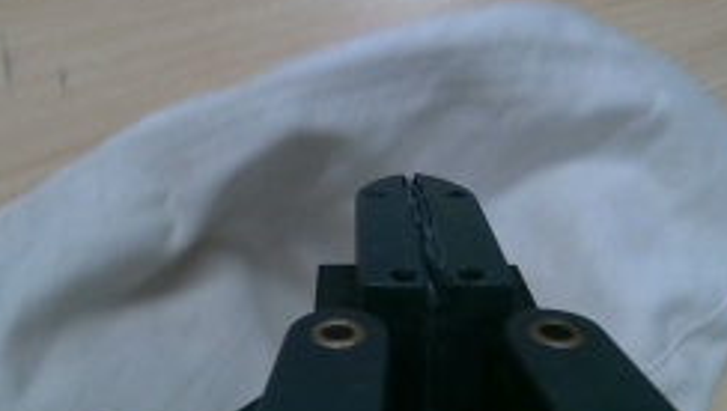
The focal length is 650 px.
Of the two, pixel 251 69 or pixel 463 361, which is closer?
pixel 463 361

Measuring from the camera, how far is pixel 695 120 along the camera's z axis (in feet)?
0.793

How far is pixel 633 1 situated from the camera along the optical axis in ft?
1.000

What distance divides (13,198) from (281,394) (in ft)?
0.681

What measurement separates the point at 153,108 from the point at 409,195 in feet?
0.567

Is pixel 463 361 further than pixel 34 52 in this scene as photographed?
No

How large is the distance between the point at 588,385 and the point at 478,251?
2.7 centimetres

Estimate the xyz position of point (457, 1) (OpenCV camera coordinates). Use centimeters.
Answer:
(4.3, -9.5, 30.0)

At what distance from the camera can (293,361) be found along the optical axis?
0.225 ft

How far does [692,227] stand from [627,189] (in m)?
0.025

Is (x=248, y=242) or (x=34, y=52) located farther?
(x=34, y=52)

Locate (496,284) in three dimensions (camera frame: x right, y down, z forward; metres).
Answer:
(0.016, 0.010, 0.081)

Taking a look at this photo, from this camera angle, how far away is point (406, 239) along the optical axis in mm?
92

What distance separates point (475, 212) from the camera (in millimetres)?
100

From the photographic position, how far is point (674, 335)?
0.209 metres

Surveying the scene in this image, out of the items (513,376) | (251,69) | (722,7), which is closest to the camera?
(513,376)

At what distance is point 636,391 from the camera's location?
0.063 metres

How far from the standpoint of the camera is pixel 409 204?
109 millimetres

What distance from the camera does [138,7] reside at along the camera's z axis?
0.950ft

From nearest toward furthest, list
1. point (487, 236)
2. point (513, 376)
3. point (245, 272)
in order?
point (513, 376) → point (487, 236) → point (245, 272)

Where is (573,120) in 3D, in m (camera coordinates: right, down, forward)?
(0.076, -0.031, 0.236)

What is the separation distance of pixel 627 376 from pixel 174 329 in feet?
0.535

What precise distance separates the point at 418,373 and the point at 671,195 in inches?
7.33
